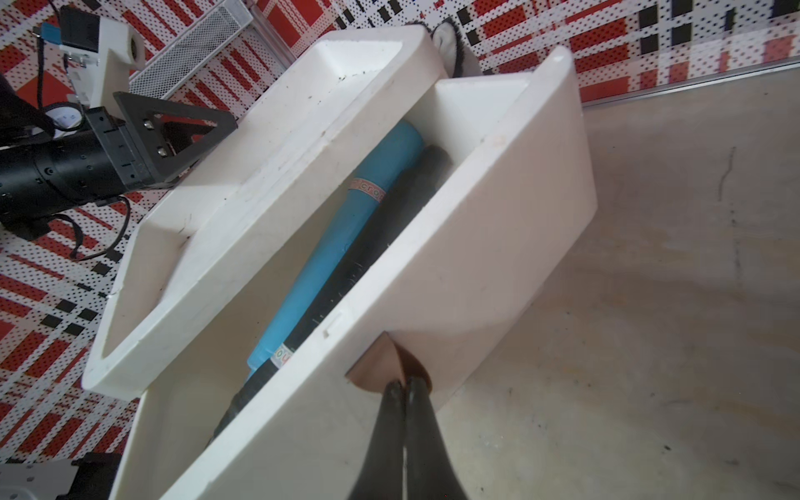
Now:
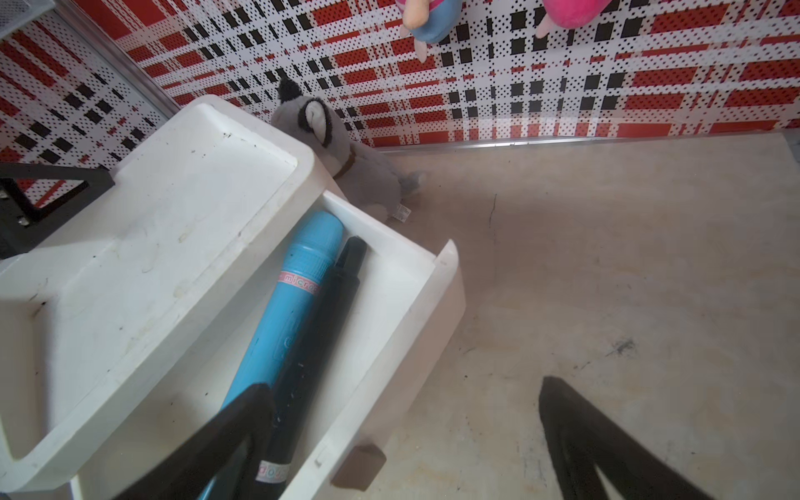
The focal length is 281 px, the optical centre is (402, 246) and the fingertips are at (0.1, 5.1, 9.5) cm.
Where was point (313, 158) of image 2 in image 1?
[423, 36]
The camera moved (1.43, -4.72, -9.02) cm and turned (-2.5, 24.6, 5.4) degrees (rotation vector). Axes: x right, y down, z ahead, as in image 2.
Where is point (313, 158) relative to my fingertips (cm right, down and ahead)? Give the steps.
Same point in image 1: (423, 36)
Lens distortion: small
Without the rotation = (423, 36) rotated by (2.5, -24.6, -5.4) degrees = (273, 3)
Parallax in y = 3 − 158 = -155 px
Pixels from centre = 3 − 246 = -243 px
Depth = (focal length × move down − pixels from centre × move ahead) / parallax = (281 × (-4.72) − (-243) × (-9.02)) / (-155) = (-1326.32 − 2191.86) / (-155) = -3518.18 / (-155) = 22.7 cm
Right of the camera ≈ -7.2 cm
Down from the camera ≈ -6.6 cm
From the fingertips = (right, down, depth) − fingertips = (-7.2, -6.6, 22.7) − (0.1, 5.1, 9.5) = (-7.3, -11.7, 13.2) cm
Between the fingers? no
